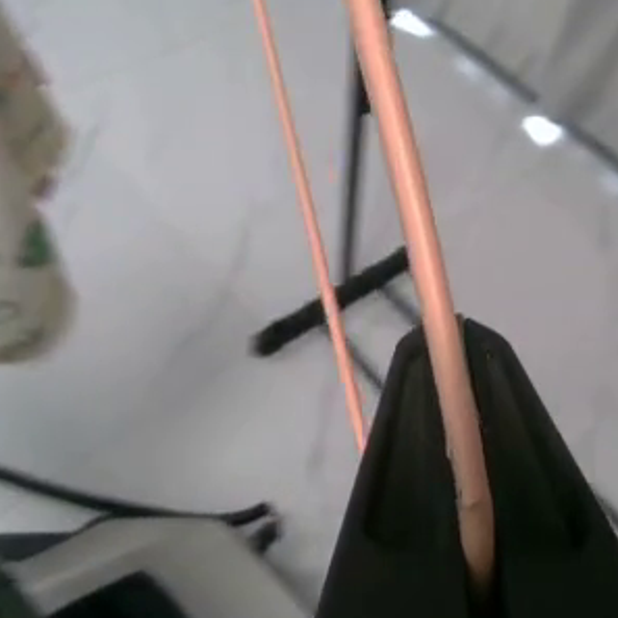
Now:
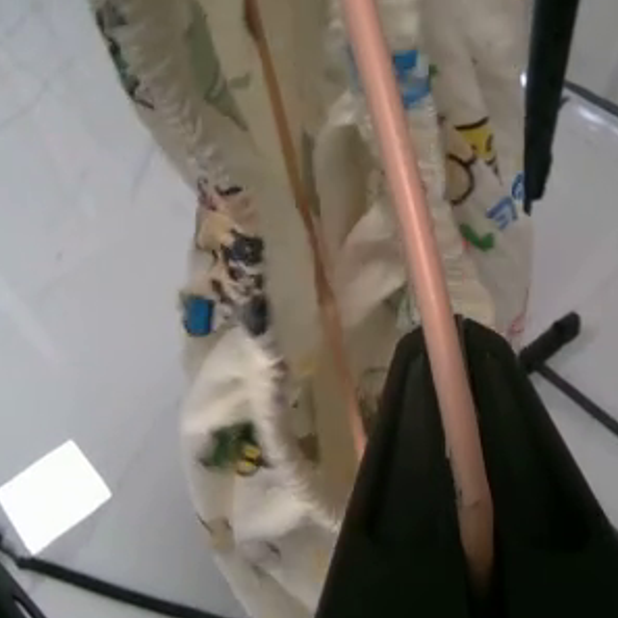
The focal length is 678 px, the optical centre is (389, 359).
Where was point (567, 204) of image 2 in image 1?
[440, 146]
